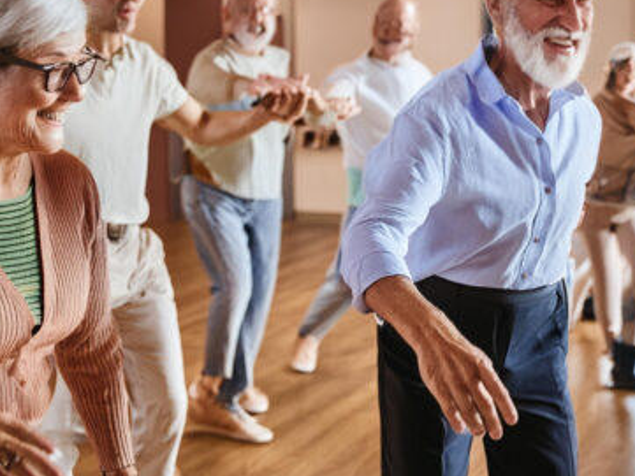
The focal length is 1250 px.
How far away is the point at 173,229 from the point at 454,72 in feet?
29.4

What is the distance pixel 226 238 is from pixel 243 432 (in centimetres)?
71

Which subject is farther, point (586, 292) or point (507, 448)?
point (586, 292)

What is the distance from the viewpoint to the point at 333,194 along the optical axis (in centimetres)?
1146

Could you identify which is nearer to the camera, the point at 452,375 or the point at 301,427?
the point at 452,375

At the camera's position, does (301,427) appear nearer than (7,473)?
No

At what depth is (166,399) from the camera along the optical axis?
3043 mm

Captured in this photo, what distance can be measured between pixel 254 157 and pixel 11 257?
275 cm

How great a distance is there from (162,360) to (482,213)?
1.21 meters

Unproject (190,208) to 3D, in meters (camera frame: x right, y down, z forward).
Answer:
(-0.45, -0.11, 4.43)

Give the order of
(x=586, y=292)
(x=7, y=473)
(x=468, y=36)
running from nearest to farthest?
(x=7, y=473) → (x=586, y=292) → (x=468, y=36)

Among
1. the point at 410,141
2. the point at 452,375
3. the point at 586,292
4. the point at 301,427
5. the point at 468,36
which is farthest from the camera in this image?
the point at 468,36

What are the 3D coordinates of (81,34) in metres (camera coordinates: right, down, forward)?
(-0.32, -0.28, 1.73)

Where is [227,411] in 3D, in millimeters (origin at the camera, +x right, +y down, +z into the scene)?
(-327, 634, 4535)

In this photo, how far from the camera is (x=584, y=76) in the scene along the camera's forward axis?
11.0m

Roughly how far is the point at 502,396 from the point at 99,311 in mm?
669

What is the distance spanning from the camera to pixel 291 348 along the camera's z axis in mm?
6126

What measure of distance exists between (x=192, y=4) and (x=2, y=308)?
32.3 ft

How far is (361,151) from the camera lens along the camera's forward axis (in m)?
5.37

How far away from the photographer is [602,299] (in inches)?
219

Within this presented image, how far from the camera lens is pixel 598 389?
531 centimetres

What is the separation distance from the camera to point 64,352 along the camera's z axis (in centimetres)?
191

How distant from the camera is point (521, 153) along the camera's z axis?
2.10m
